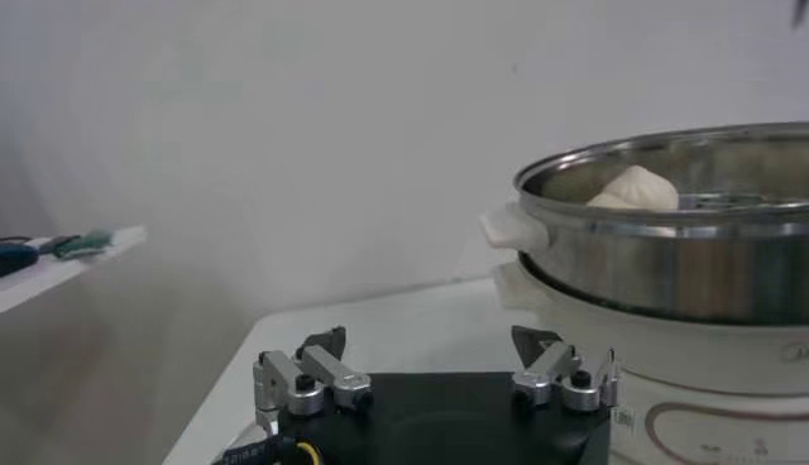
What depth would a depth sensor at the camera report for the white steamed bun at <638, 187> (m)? 0.411
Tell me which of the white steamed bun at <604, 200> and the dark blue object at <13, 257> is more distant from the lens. dark blue object
